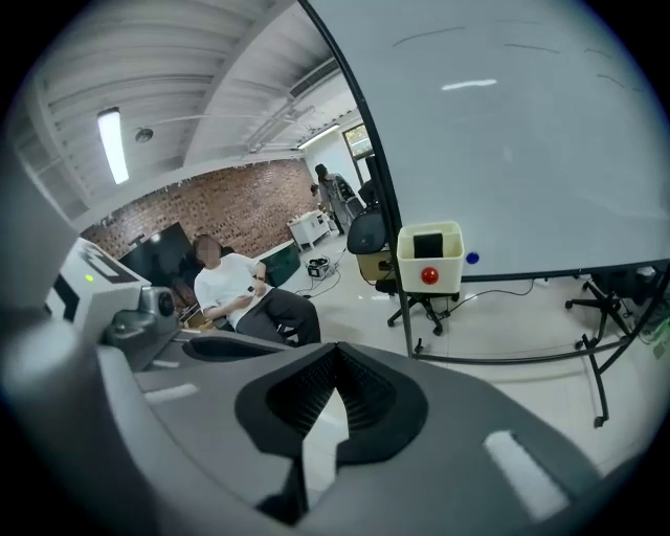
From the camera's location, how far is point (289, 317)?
1.05 m

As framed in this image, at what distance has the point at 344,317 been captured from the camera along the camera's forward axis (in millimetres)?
1493

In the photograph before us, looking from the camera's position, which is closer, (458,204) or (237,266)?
(458,204)

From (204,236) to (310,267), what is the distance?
1.47 meters

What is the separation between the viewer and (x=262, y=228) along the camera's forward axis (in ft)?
10.47

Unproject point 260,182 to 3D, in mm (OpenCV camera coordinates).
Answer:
(-1682, -1855, 3064)

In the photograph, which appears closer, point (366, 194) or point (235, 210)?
point (366, 194)

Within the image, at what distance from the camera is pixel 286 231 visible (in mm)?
3682

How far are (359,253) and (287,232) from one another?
3.20 metres

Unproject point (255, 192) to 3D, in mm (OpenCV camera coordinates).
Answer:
(-1728, -1603, 3011)

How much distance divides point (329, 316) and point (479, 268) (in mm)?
1442

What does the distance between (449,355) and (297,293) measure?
1903 mm

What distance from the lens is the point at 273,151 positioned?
10.403 feet

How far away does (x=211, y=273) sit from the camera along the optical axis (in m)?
1.00

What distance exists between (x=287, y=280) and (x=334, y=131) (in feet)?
11.39

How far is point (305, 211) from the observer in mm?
4099

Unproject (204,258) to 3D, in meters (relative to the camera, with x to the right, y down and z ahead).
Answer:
(-0.991, -0.062, 0.989)

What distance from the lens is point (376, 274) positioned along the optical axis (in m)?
1.04

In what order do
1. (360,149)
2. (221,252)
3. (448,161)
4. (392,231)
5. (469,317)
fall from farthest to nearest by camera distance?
(360,149)
(221,252)
(469,317)
(392,231)
(448,161)

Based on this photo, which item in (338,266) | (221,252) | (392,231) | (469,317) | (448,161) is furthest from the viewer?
(338,266)

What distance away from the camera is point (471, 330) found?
0.87 metres

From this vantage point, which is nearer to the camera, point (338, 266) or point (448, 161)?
point (448, 161)

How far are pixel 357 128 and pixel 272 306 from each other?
3.75 metres
